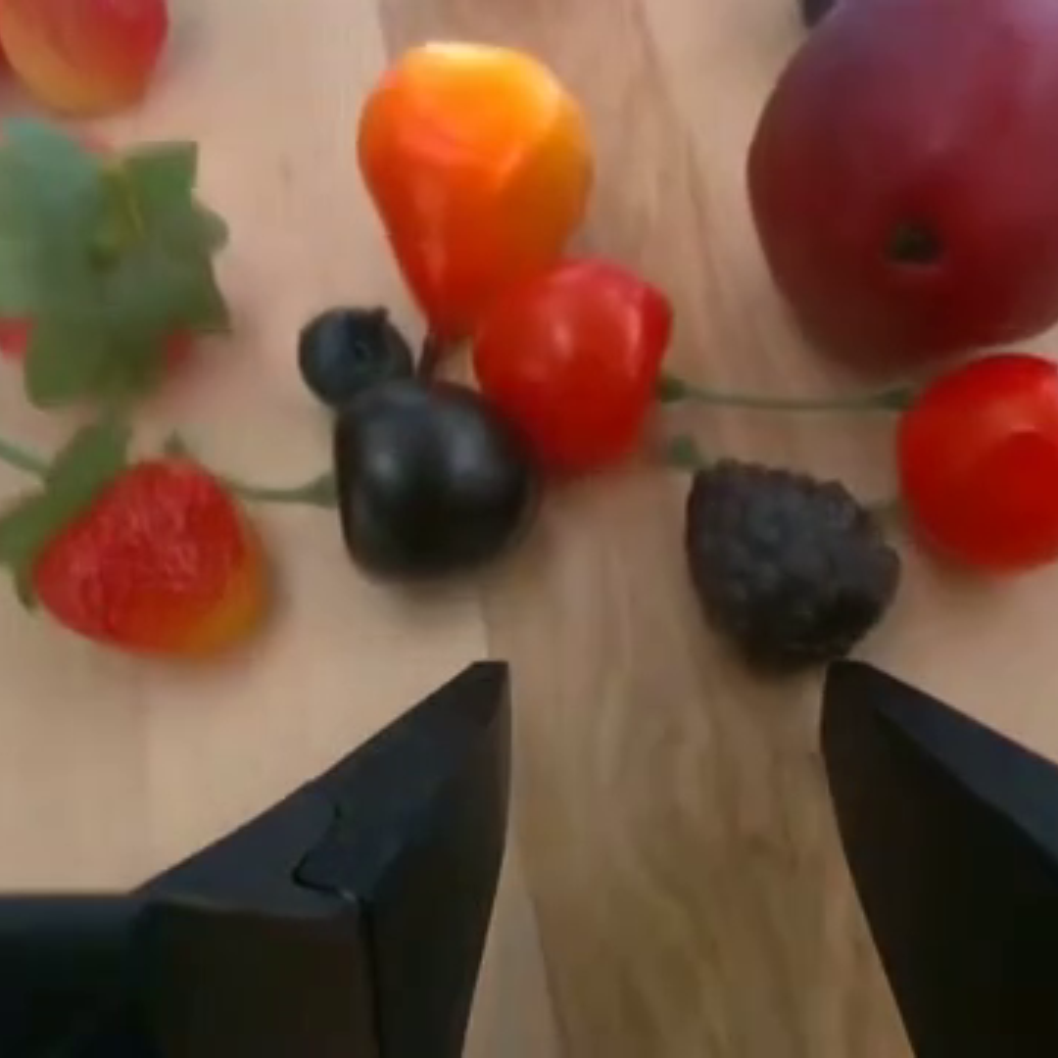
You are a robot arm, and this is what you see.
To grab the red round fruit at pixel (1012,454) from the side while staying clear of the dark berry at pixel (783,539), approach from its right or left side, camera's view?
right
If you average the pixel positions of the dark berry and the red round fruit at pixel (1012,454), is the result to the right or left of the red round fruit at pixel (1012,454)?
left
